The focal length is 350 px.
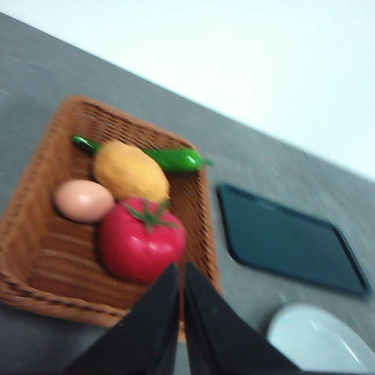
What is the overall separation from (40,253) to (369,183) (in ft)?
3.001

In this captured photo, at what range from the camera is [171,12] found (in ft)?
2.170

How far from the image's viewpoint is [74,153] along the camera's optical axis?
1.431 feet

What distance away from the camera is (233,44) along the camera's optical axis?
28.03 inches

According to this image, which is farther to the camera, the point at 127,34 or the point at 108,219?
the point at 127,34

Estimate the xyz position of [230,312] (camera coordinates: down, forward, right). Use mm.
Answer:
(31, 87, 10)

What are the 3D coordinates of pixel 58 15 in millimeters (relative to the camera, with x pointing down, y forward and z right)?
(-314, 646, -235)

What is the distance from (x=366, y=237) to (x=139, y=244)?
0.585 meters

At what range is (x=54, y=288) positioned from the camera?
1.022ft

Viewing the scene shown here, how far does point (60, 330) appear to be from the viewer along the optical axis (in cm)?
29.7

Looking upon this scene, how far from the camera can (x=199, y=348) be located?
0.089m

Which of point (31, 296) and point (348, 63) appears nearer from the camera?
point (31, 296)

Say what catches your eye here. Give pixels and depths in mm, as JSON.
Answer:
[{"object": "orange fruit", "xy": [131, 170], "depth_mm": 389}, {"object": "green chili", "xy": [174, 160], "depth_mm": 453}, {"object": "tomato", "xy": [141, 242], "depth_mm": 309}, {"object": "pale egg", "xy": [83, 201], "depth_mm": 351}]

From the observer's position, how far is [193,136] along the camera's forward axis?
2.187 ft

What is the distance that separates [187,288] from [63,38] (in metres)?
0.689

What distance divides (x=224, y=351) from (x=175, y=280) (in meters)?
0.036

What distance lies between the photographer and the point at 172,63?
727 mm

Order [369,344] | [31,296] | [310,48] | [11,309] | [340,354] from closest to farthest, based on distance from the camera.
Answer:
[31,296] < [11,309] < [340,354] < [369,344] < [310,48]
